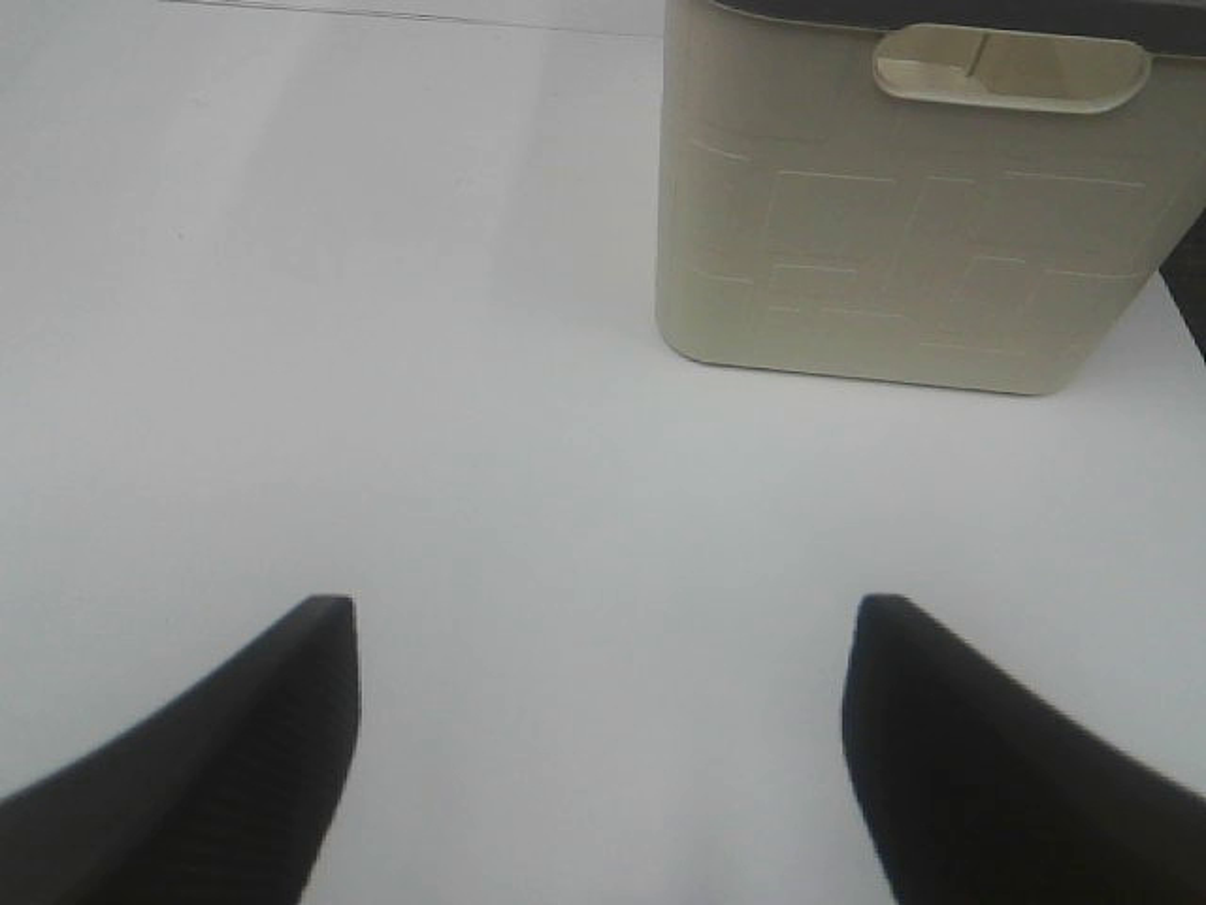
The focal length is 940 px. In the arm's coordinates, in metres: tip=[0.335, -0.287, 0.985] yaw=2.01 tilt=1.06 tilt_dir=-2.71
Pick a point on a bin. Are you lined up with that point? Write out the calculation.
Bin: at (905, 210)
Going straight down, the gripper lands: below the image
Offset right in the image: about 0.125 m
Offset up in the image: about 0.248 m
Image right, in the arm's axes = (cos(yaw), sin(yaw)) = (cos(2.01), sin(2.01)) = (-0.425, 0.905)
Image up, in the arm's axes = (-sin(yaw), cos(yaw)) = (-0.905, -0.425)
Move = offset right * image right + offset up * image up = 0.125 * (-0.425, 0.905) + 0.248 * (-0.905, -0.425) = (-0.278, 0.008) m
Target = tip + move = (0.335, -0.287) + (-0.278, 0.008) = (0.057, -0.279) m
Length of the move = sqrt((-0.278)^2 + 0.008^2) = 0.278 m
Lined up (within 0.02 m)? 0.278 >= 0.02, so no
